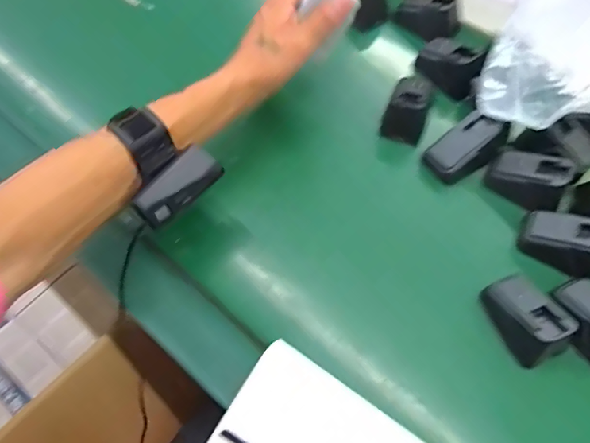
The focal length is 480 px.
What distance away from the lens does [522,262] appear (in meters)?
0.421

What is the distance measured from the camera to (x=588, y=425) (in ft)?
4.616

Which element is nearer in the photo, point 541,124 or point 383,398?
point 383,398

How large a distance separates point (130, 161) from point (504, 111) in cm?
31.8

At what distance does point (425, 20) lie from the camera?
0.509 m

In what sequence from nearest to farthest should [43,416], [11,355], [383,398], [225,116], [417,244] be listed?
[383,398]
[225,116]
[417,244]
[43,416]
[11,355]

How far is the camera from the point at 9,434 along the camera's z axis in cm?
63.1

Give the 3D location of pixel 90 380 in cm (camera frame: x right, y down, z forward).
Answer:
(-29.5, 22.8, 67.9)

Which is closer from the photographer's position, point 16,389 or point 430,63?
point 430,63

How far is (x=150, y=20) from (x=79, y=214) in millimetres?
1650

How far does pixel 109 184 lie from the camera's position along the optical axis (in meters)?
0.350

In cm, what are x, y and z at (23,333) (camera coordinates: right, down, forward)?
(-46.7, 19.2, 80.8)

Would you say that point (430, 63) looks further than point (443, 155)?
Yes

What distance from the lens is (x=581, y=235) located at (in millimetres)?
392

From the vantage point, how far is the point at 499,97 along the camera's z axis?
416 mm

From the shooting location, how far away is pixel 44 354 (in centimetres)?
80.4

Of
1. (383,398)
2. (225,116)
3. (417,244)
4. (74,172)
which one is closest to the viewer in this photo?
(74,172)

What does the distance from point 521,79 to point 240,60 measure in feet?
0.790

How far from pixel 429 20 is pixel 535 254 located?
26.2 cm

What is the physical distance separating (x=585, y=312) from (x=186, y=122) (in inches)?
13.59

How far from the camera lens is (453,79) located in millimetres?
486

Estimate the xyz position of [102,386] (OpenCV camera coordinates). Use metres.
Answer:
(-0.280, 0.240, 0.688)

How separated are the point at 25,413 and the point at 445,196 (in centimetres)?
60.9
